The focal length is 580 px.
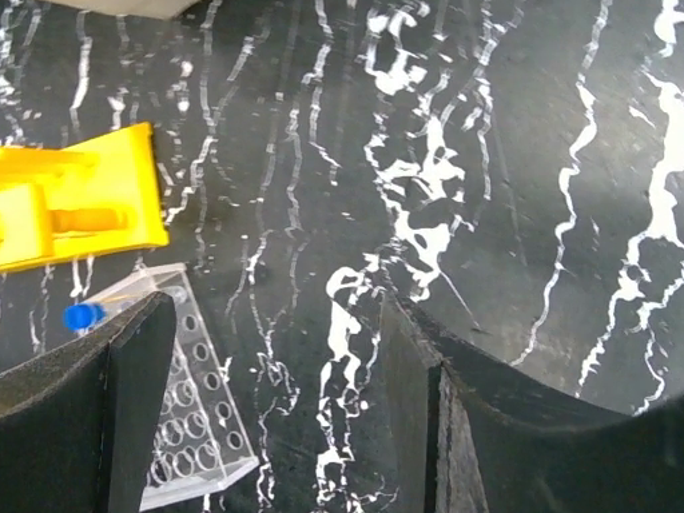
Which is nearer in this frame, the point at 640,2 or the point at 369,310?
the point at 640,2

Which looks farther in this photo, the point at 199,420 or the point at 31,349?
the point at 31,349

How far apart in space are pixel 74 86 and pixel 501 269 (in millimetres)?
309

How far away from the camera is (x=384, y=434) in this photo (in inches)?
12.32

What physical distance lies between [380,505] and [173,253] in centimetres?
19.3

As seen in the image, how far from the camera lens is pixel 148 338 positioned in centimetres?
12.0

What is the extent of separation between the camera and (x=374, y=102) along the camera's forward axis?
0.296m

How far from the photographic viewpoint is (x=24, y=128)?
0.414 m

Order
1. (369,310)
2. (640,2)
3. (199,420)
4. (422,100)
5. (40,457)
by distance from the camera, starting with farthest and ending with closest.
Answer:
(199,420) > (369,310) > (422,100) > (640,2) > (40,457)

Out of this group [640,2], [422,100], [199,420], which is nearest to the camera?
[640,2]

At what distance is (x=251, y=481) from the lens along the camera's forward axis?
1.165 feet

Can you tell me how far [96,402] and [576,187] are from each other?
0.228 meters

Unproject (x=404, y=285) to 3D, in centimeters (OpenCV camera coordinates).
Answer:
(3.1, 1.4, 30.0)

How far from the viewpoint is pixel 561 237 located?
26.5 centimetres

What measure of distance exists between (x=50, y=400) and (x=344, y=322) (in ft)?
0.798

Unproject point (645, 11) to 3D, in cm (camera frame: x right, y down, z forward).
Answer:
(12.5, -10.1, 24.2)

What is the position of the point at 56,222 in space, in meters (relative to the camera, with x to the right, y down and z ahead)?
(-0.154, -0.018, 0.301)

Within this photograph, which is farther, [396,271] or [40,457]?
[396,271]

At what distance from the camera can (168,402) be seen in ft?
1.165

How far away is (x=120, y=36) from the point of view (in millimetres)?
365

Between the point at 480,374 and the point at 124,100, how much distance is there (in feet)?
1.128

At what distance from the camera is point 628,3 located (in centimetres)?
24.4

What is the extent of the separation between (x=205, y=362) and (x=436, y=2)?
24.0 centimetres
